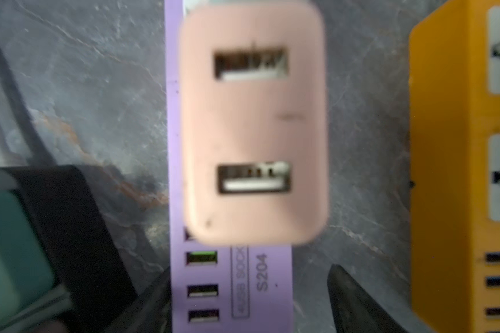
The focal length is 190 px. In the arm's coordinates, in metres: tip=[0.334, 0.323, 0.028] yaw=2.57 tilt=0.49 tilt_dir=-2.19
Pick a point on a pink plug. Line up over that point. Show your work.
Pink plug: at (253, 125)
Spot straight below the gripper: (251, 277)
Gap right in the picture ≈ -0.001 m
Gap up in the picture ≈ 0.055 m
Picture right, in the arm's axes = (cos(yaw), sin(yaw)) = (cos(2.57), sin(2.57)) = (-0.841, 0.541)
Picture up, in the arm's axes = (-sin(yaw), cos(yaw)) = (-0.541, -0.841)
Move = gap right × picture right + gap up × picture up = -0.001 × (-0.841, 0.541) + 0.055 × (-0.541, -0.841) = (-0.029, -0.047) m
New position = tip + move = (0.334, 0.323) + (-0.029, -0.047) = (0.305, 0.276) m
Length of the move = √((-0.029)² + (-0.047)²) = 0.055 m
Lined up before the move (within 0.02 m)? 0.055 ≥ 0.02, so no
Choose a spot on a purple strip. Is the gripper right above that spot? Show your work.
Purple strip: at (261, 325)
Spot straight below the gripper: (251, 277)
Gap right in the picture ≈ 0.003 m
Gap up in the picture ≈ -0.011 m
Picture right, in the arm's axes = (cos(yaw), sin(yaw)) = (cos(2.57), sin(2.57)) = (-0.841, 0.541)
Picture up, in the arm's axes = (-sin(yaw), cos(yaw)) = (-0.541, -0.841)
Move = gap right × picture right + gap up × picture up = 0.003 × (-0.841, 0.541) + (-0.011) × (-0.541, -0.841) = (0.003, 0.011) m
New position = tip + move = (0.334, 0.323) + (0.003, 0.011) = (0.337, 0.334) m
Length of the move = √(0.003² + 0.011²) = 0.011 m
Lined up (within 0.02 m)? 0.011 < 0.02, so yes
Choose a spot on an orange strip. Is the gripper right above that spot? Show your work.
Orange strip: at (452, 179)
Spot straight below the gripper: (251, 277)
Gap right in the picture ≈ 0.091 m
Gap up in the picture ≈ 0.043 m
Picture right, in the arm's axes = (cos(yaw), sin(yaw)) = (cos(2.57), sin(2.57)) = (-0.841, 0.541)
Picture up, in the arm's axes = (-sin(yaw), cos(yaw)) = (-0.541, -0.841)
Move = gap right × picture right + gap up × picture up = 0.091 × (-0.841, 0.541) + 0.043 × (-0.541, -0.841) = (-0.100, 0.013) m
New position = tip + move = (0.334, 0.323) + (-0.100, 0.013) = (0.234, 0.336) m
Length of the move = √((-0.100)² + 0.013²) = 0.101 m
Lined up (within 0.02 m)? 0.101 ≥ 0.02, so no
